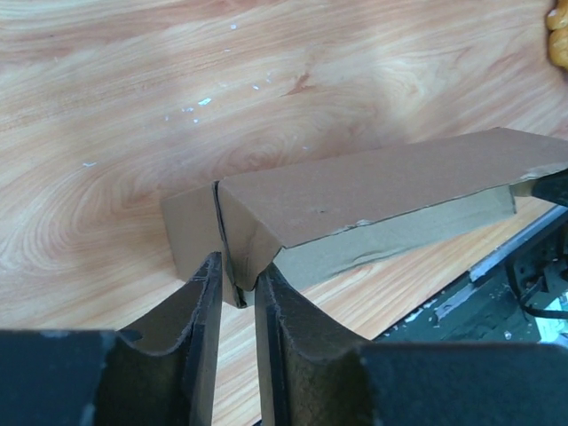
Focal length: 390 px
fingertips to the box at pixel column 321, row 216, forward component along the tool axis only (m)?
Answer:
0.006 m.
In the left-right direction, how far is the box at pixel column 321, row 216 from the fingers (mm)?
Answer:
Right 30 mm.
